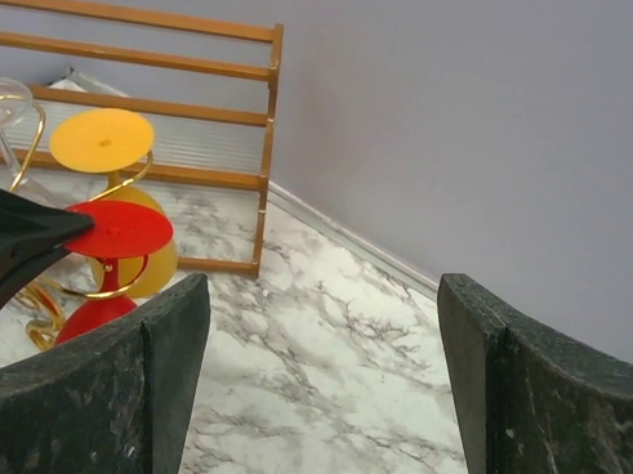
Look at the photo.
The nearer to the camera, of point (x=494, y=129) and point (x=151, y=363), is point (x=151, y=363).
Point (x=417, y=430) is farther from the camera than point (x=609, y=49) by eighteen centimetres.
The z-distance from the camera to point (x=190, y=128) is eighty centimetres.
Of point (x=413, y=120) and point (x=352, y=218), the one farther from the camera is point (x=352, y=218).
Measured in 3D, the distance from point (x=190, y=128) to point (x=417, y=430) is fifty-five centimetres.
